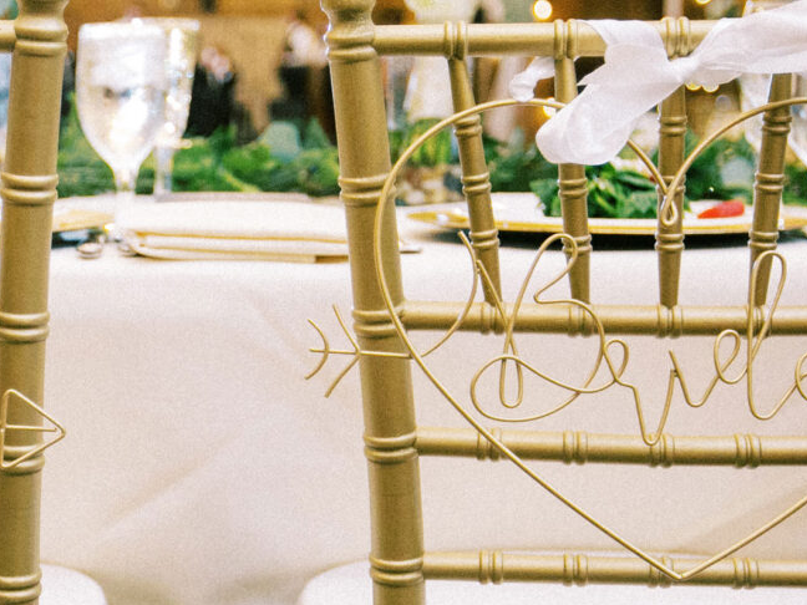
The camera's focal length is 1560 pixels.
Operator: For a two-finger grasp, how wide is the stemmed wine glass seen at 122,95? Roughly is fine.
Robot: approximately 0.1m
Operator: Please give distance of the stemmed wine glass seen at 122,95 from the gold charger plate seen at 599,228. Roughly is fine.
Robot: approximately 0.4m
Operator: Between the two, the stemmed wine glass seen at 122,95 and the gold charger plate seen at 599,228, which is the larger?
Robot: the gold charger plate
